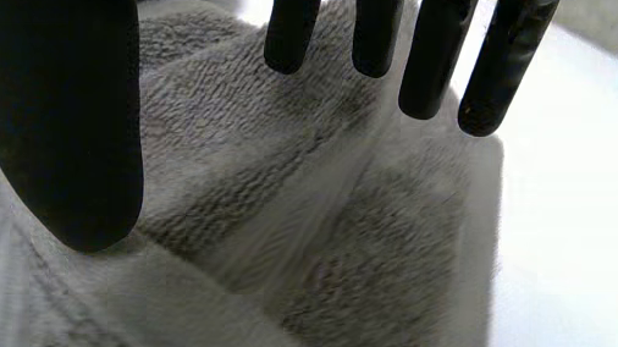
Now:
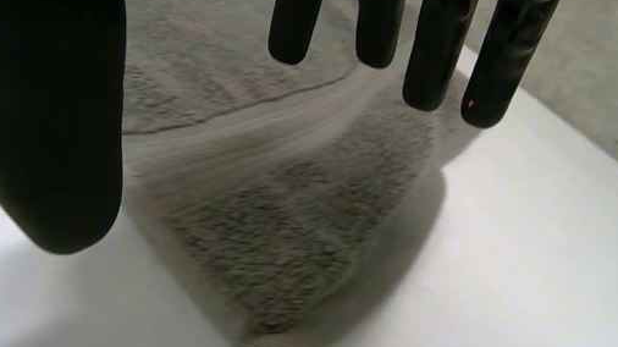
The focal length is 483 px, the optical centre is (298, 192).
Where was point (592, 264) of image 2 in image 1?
out of view
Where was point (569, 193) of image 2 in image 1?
out of view
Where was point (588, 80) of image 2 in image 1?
out of view
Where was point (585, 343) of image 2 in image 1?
out of view
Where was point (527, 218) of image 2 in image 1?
out of view
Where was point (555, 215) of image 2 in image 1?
out of view
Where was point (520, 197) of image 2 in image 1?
out of view
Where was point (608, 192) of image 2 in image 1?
out of view
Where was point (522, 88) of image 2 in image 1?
out of view
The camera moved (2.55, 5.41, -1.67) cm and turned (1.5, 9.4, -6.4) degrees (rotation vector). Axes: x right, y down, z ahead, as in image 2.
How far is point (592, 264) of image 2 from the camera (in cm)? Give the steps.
Match in image 1: out of view, so can't triangulate
Depth by eye: about 43.6 cm
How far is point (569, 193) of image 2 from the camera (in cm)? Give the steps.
Match in image 1: out of view, so can't triangulate
Depth by eye: about 49.5 cm
